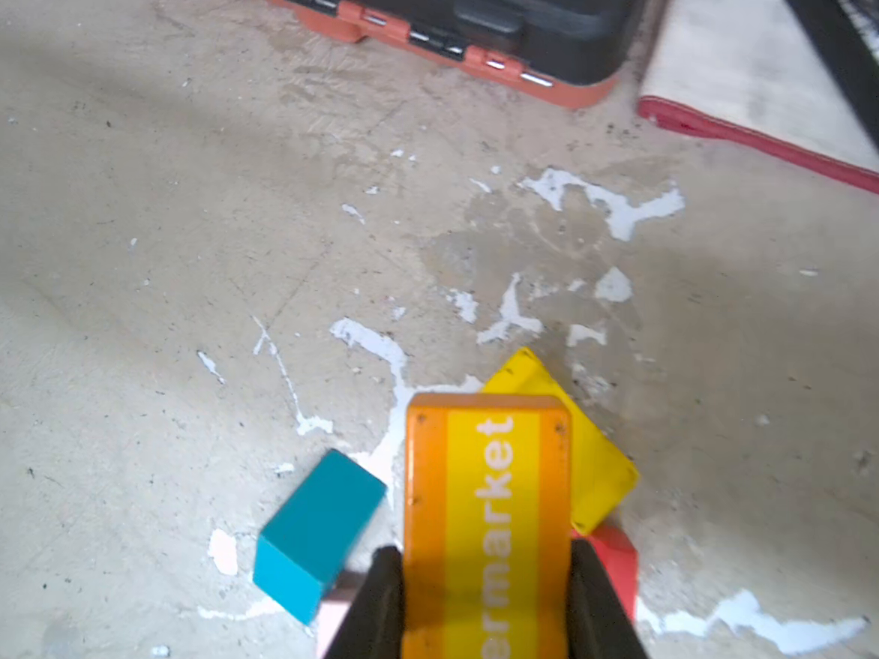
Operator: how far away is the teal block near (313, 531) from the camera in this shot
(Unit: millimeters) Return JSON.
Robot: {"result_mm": 187}
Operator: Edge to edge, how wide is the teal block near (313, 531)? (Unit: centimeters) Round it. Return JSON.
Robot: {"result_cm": 3}
